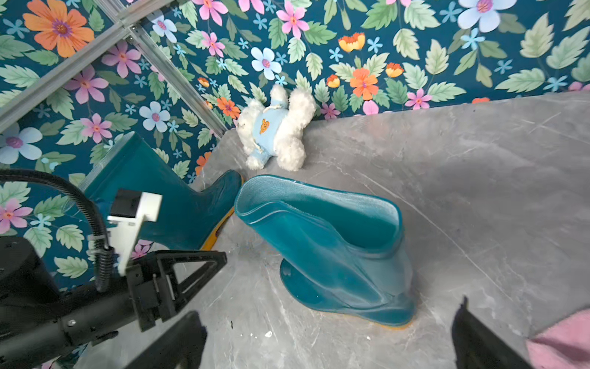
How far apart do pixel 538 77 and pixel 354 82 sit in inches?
14.02

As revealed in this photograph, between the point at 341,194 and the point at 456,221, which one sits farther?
the point at 456,221

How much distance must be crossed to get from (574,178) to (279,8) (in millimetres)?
606

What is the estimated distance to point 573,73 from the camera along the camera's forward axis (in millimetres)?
400

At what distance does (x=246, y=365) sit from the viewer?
0.44 m

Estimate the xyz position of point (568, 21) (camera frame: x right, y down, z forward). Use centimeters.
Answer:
(43.6, -24.4, 35.7)

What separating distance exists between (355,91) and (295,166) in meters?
0.24

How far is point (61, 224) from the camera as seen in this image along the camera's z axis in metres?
0.67

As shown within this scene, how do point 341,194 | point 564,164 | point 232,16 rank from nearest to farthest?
point 341,194 → point 564,164 → point 232,16

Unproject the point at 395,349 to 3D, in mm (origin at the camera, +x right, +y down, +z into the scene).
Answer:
(143, 216, 344)

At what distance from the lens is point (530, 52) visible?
40.8 centimetres

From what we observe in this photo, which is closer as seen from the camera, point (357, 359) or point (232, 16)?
point (357, 359)

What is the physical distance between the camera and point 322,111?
0.71m

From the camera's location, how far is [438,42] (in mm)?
461

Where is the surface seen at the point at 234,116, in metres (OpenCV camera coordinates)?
(-0.208, -0.222, 0.903)

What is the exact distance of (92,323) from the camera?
10.81 inches

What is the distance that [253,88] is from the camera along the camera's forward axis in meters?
0.76

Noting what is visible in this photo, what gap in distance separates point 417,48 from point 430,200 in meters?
0.29

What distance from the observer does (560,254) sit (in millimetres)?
306

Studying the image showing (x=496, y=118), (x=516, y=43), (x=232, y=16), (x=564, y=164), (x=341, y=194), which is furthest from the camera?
(x=232, y=16)

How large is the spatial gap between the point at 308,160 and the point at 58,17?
66.3 centimetres

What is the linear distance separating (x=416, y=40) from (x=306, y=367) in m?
0.58
